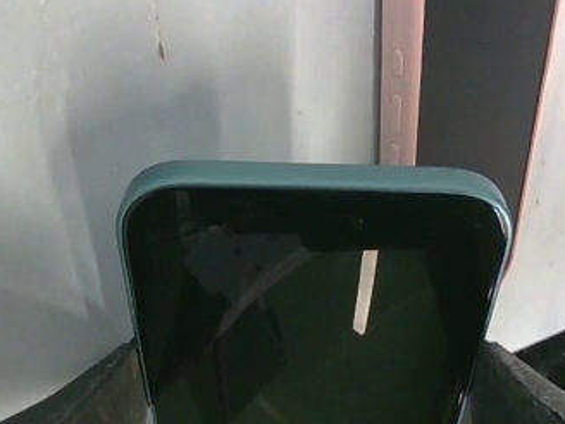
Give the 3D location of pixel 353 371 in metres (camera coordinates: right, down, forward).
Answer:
(0.015, 0.034, 0.140)

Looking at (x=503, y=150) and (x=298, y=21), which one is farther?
(x=503, y=150)

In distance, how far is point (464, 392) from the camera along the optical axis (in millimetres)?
144

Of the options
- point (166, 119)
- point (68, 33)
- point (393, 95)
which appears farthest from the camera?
point (393, 95)

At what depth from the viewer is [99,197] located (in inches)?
5.06

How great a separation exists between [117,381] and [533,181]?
21.7cm

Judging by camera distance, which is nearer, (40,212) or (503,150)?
(40,212)

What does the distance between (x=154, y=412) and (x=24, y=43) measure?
79 millimetres

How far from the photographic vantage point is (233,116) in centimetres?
14.6

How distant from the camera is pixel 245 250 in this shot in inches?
4.86

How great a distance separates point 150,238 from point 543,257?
266 millimetres

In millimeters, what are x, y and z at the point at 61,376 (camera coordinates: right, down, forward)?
(-45, 34, 137)

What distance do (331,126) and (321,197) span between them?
0.057 m

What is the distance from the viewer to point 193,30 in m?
0.131

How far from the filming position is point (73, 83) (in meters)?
0.117

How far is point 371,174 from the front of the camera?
119 millimetres

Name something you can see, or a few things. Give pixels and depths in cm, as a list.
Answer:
- phone [312,359]: 13.8 cm
- pink case [476,49]: 18.6 cm

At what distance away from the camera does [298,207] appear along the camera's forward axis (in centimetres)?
11.9
